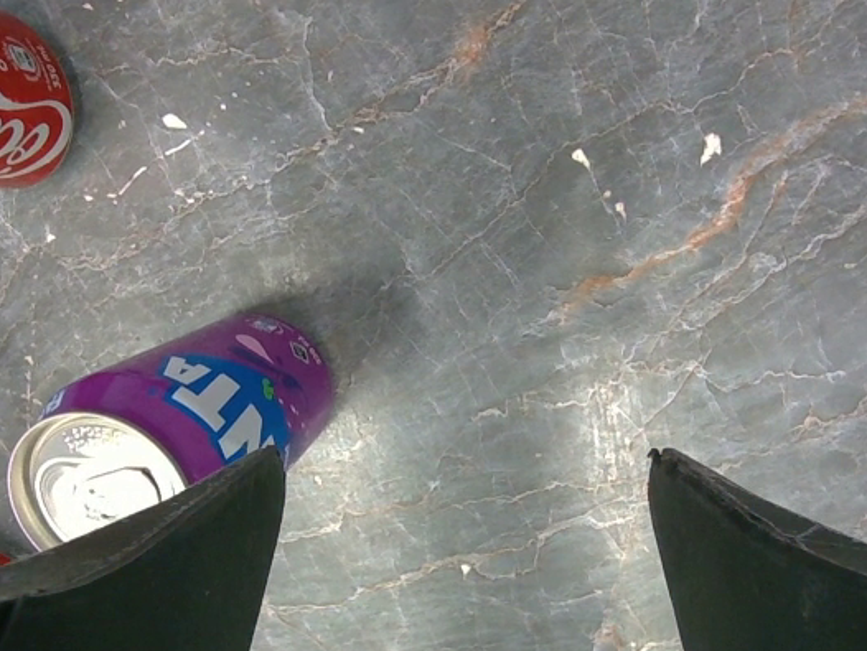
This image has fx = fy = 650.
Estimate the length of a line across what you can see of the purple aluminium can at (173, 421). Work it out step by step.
True span ≈ 12.0 cm
Opposite edges: (7, 477), (331, 369)
Apparent span = sqrt((331 - 7)^2 + (477 - 369)^2) = 342 px
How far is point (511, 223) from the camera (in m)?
0.25
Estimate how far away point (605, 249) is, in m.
0.25
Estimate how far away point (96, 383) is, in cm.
17.9
